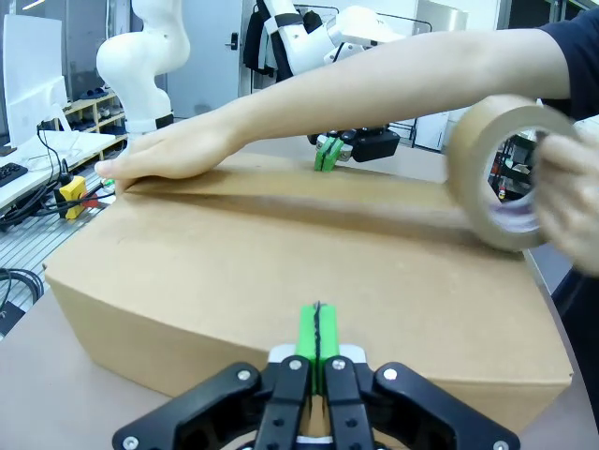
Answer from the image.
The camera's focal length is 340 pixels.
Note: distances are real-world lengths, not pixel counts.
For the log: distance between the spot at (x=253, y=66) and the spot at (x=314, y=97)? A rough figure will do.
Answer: 146 in.
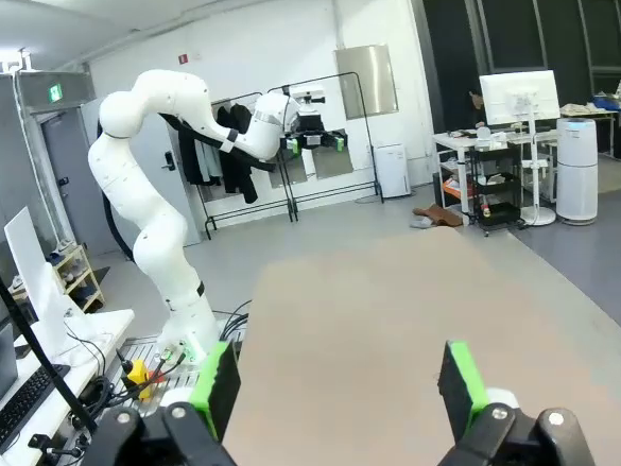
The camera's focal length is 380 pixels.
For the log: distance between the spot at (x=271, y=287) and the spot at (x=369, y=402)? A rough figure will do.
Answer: 20 in.
